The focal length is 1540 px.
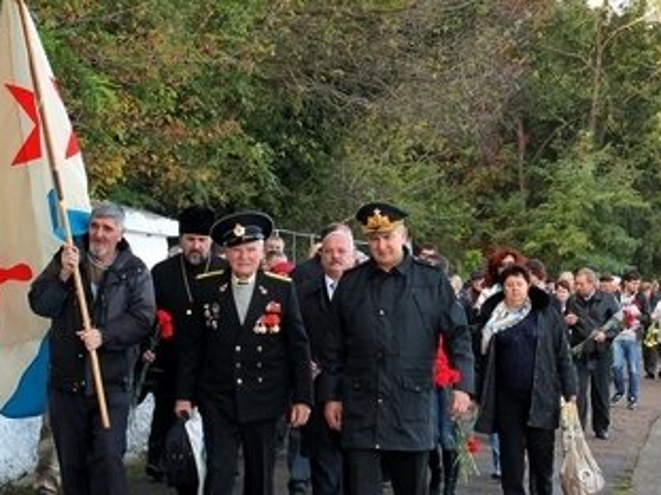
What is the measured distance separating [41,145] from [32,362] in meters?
1.41

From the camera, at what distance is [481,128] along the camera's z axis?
82.2 feet

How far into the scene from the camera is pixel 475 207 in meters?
46.3

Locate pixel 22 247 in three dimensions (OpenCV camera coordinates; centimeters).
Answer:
(-173, 0, 867)

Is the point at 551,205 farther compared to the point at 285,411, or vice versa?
the point at 551,205

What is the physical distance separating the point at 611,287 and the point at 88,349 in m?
11.3

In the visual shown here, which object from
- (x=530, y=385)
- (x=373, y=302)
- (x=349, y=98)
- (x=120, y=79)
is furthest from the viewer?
(x=349, y=98)

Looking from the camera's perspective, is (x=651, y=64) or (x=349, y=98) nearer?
(x=349, y=98)

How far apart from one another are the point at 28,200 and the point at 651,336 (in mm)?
19048

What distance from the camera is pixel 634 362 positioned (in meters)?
21.1

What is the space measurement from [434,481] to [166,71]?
182 inches

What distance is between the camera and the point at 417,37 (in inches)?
891

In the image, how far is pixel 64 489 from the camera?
8216 millimetres

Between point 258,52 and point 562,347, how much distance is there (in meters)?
7.55

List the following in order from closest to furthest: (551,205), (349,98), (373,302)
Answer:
(373,302), (349,98), (551,205)

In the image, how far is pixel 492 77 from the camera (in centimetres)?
2392

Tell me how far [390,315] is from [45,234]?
2.02m

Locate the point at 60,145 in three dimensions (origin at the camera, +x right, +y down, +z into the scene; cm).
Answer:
(-146, -55, 835)

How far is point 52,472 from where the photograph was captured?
9.87 m

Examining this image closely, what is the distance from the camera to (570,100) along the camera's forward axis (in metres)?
48.1

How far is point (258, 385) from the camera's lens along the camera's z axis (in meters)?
8.19

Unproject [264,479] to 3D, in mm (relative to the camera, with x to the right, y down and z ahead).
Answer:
(-353, 1242, 8241)
